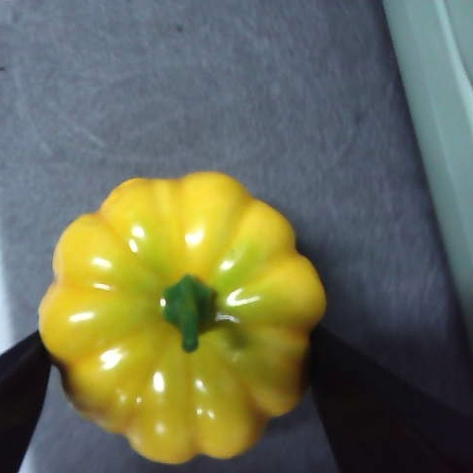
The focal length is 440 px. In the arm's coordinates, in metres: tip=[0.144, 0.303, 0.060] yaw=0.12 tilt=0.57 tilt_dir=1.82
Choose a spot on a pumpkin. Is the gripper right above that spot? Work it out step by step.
Pumpkin: pixel (181, 313)
Spot straight below the gripper: (180, 341)
Offset right in the picture: about 0.002 m
Offset up in the picture: about 0.007 m
Picture right, in the arm's axes = (cos(yaw), sin(yaw)) = (cos(0.12), sin(0.12)) = (0.993, 0.120)
Picture up, in the arm's axes = (-sin(yaw), cos(yaw)) = (-0.120, 0.993)
Move = offset right * picture right + offset up * picture up = 0.002 * (0.993, 0.120) + 0.007 * (-0.120, 0.993) = (0.001, 0.007) m
Target = tip + move = (0.144, 0.303) + (0.001, 0.007) = (0.145, 0.310) m
Length of the move = sqrt(0.001^2 + 0.007^2) = 0.007 m
Lined up (within 0.02 m)? 0.007 < 0.02, so yes
